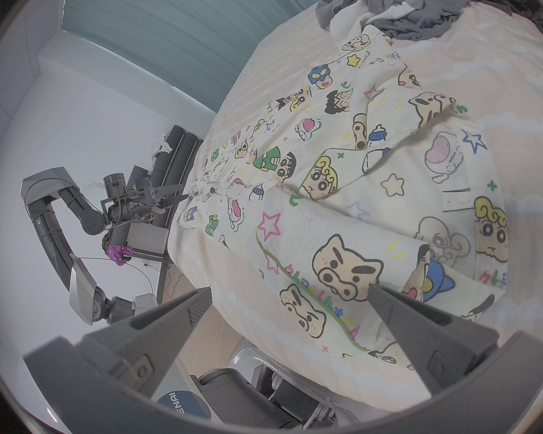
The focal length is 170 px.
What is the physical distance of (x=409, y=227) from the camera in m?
0.105

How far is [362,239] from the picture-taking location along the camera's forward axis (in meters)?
0.098

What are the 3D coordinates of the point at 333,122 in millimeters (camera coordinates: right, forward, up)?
(77, 180, 118)

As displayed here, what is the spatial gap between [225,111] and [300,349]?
0.757m

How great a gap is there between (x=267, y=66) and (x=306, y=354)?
2.471 ft

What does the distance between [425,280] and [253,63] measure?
1.023 meters

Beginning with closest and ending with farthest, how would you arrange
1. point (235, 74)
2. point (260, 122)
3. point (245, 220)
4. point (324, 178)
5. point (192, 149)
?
point (324, 178) < point (245, 220) < point (260, 122) < point (235, 74) < point (192, 149)

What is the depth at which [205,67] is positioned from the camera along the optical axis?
1.364m

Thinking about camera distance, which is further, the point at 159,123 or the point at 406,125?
the point at 159,123

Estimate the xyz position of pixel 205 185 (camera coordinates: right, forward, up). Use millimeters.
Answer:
(-159, 382, 74)

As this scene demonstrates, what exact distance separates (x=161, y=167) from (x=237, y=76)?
1.322 m

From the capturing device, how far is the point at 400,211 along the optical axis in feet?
0.370

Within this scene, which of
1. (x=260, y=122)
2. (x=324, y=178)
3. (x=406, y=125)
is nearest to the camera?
(x=406, y=125)

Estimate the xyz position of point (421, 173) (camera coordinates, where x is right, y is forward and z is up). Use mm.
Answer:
(123, 102, 34)

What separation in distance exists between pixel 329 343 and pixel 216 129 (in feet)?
2.345

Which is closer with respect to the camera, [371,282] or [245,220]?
[371,282]

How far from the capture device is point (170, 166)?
5.603 feet

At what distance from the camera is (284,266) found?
0.463 feet

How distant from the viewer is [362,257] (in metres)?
0.095

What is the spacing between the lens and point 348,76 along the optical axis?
17.8 centimetres

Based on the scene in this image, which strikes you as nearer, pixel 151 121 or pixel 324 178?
pixel 324 178

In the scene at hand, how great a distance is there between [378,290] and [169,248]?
25.26 inches

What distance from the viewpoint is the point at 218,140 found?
514mm
